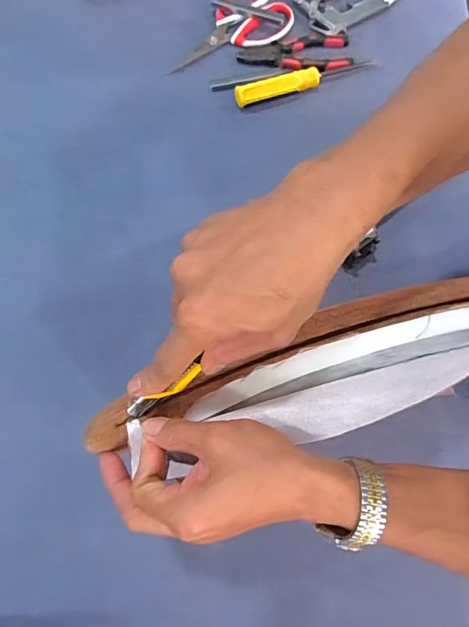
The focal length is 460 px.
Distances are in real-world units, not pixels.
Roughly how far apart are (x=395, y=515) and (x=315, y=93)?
0.549 meters

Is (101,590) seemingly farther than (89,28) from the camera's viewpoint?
No

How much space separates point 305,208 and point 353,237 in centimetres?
2.8

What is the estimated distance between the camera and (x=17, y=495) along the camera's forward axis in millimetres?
509

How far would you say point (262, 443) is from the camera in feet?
0.915

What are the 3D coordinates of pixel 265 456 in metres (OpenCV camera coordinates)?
(0.020, 0.087, 0.274)

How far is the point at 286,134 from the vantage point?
0.601 m

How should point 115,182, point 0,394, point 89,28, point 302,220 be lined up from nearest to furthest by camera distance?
point 302,220 < point 0,394 < point 115,182 < point 89,28

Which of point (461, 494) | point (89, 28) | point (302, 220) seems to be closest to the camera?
point (302, 220)

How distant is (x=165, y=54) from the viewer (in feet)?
2.139

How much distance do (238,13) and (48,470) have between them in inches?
25.06

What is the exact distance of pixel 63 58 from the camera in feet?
2.175

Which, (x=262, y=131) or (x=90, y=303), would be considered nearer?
(x=90, y=303)

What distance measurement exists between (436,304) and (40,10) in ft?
2.269

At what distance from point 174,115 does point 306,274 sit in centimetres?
47.9

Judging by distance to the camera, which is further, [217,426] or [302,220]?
[217,426]

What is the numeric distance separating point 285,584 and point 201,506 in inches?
11.26

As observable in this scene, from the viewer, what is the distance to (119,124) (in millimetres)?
621

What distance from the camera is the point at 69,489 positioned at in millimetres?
507

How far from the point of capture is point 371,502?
266 millimetres

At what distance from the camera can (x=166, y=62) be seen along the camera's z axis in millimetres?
649

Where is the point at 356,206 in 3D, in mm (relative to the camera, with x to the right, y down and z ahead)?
(61, -53, 224)

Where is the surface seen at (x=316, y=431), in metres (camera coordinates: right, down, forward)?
(0.058, 0.082, 0.312)
